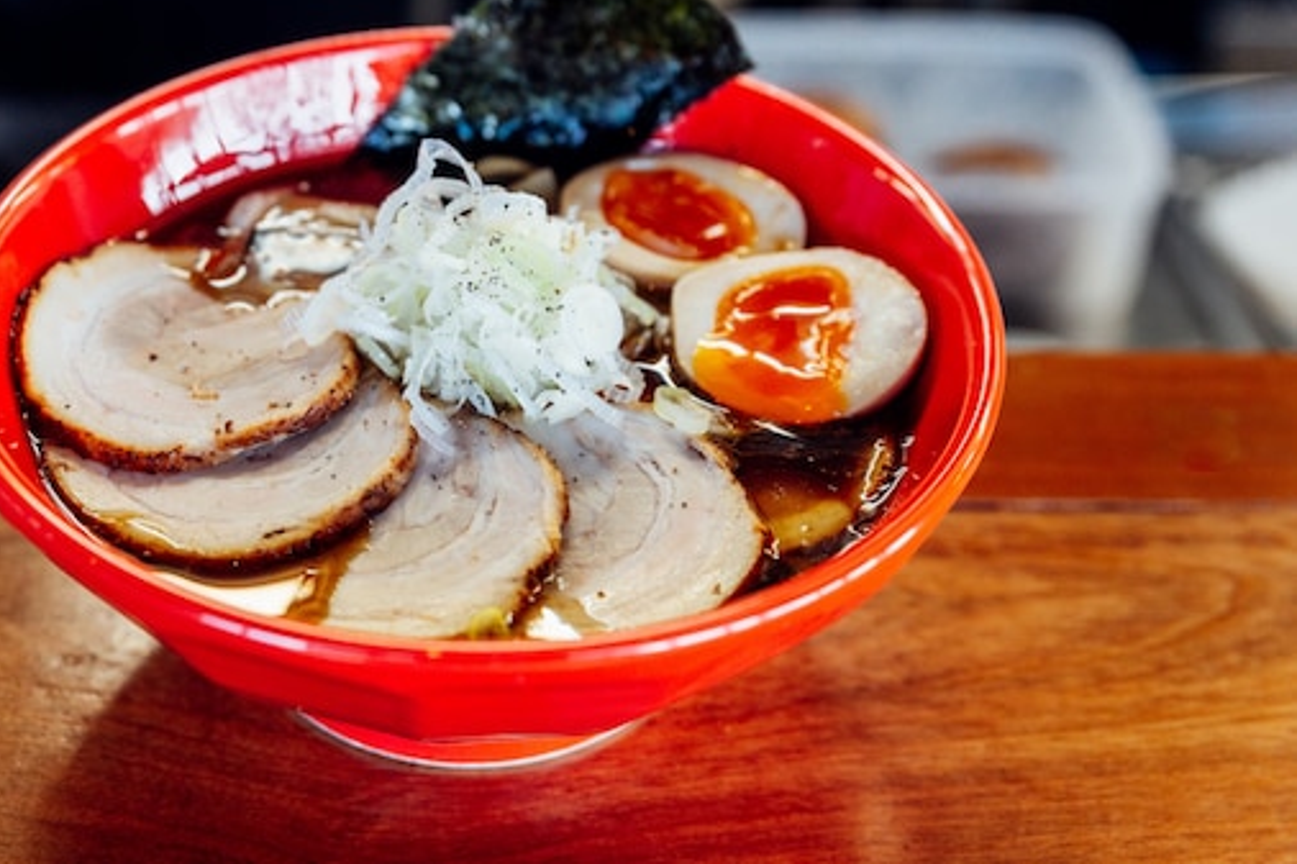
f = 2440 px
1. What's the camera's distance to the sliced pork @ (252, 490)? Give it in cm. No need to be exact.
roughly 48 cm
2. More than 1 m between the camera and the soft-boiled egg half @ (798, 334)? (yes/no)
no
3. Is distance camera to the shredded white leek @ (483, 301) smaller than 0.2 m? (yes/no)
no
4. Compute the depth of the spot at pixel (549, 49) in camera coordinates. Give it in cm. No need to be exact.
roughly 57 cm
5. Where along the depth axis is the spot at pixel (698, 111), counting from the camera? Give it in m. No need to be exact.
roughly 0.57 m
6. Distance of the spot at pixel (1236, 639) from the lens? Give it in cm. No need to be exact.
roughly 51 cm
